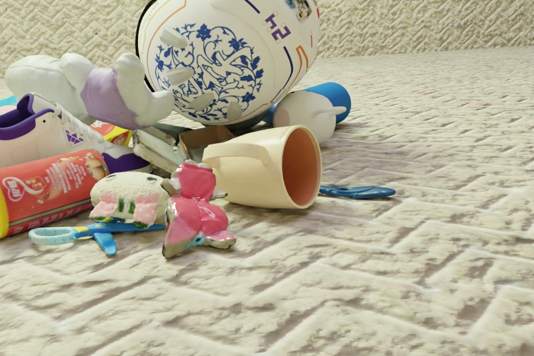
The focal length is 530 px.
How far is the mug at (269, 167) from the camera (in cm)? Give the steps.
Endpoints: (201, 160), (321, 160)
True size ~ 12.4 cm
Size in pixels = 321 - 201 = 120 px
Depth = focal length * true size / size in pixels = 530 * 12.4 / 120 = 54.8 cm
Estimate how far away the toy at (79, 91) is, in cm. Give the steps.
Endpoints: (11, 91), (170, 92)
True size ~ 20.9 cm
Size in pixels = sqrt((170 - 11)**2 + (92 - 91)**2) = 159 px
Depth = focal length * true size / size in pixels = 530 * 20.9 / 159 = 69.7 cm
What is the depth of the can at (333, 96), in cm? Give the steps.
Endpoints: (309, 87), (342, 120)
True size ~ 8.3 cm
Size in pixels = sqrt((342 - 309)**2 + (120 - 87)**2) = 47 px
Depth = focal length * true size / size in pixels = 530 * 8.3 / 47 = 93.6 cm
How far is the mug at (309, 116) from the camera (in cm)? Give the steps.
Endpoints: (278, 104), (336, 124)
True size ~ 9.2 cm
Size in pixels = sqrt((336 - 278)**2 + (124 - 104)**2) = 61 px
Depth = focal length * true size / size in pixels = 530 * 9.2 / 61 = 79.9 cm
